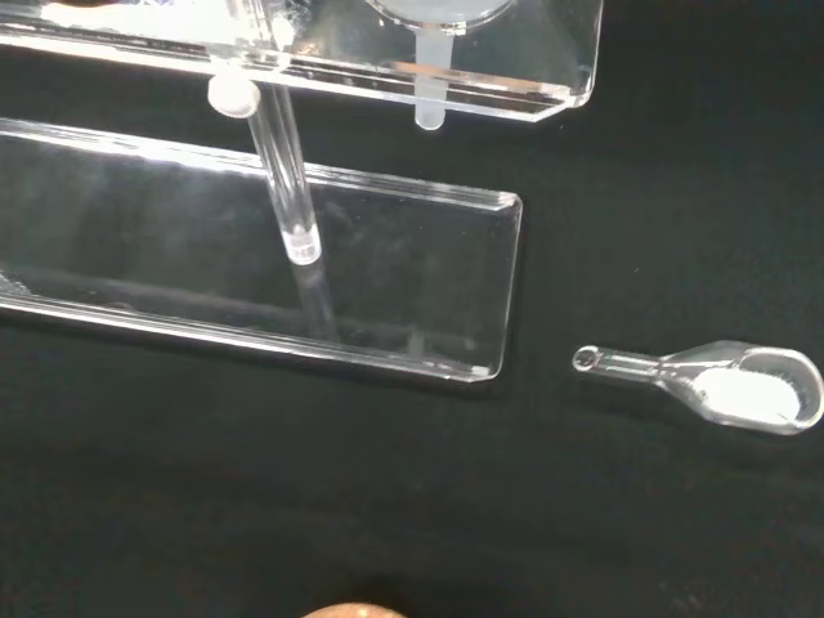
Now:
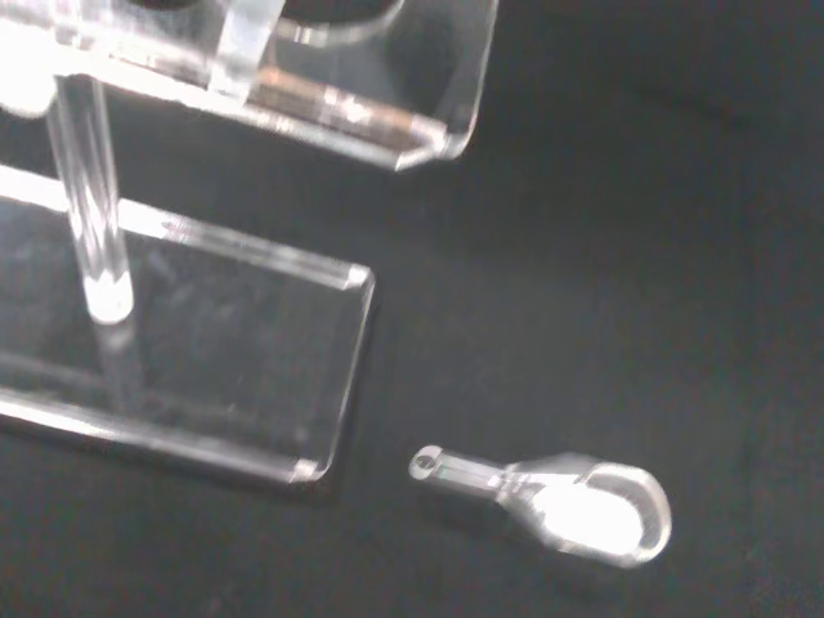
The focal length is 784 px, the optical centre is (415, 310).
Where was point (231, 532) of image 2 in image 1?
[425, 428]
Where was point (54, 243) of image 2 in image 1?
[252, 206]
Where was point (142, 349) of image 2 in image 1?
[331, 284]
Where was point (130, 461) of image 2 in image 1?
[338, 377]
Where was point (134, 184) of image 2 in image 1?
[309, 143]
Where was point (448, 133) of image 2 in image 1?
[571, 95]
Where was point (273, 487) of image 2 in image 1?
[455, 387]
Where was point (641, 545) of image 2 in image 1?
[800, 415]
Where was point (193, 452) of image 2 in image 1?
[386, 366]
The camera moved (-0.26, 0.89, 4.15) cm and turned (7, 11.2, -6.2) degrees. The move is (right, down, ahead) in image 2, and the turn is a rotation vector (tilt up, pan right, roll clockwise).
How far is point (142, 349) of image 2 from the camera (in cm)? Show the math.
Match in image 1: (331, 284)
Lens distortion: small
Without the rotation = (331, 284) rotated by (-7, -11.2, 6.2) degrees = (168, 363)
Parallax in x = 168 − 142 = 26 px
Pixels from centre = 168 − 415 = -247 px
Depth = (focal length × move right − pixels from centre × move ahead) ÷ parallax = (784 × (-0.26) − (-247) × 4.15) ÷ 26 = (-203.84 − (-1025.05)) ÷ 26 = 821.21 ÷ 26 = 31.6 cm
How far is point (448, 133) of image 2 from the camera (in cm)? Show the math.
Match in image 1: (571, 95)
Lens distortion: small
Without the rotation = (571, 95) rotated by (-7, -11.2, 6.2) degrees = (430, 208)
Parallax in y = 208 − 133 = 75 px
Pixels from centre = 208 − 310 = -102 px
Depth = (focal length × move down − pixels from centre × move ahead) ÷ parallax = (784 × 0.89 − (-102) × 4.15) ÷ 75 = (697.76 − (-423.3)) ÷ 75 = 1121.06 ÷ 75 = 14.9 cm
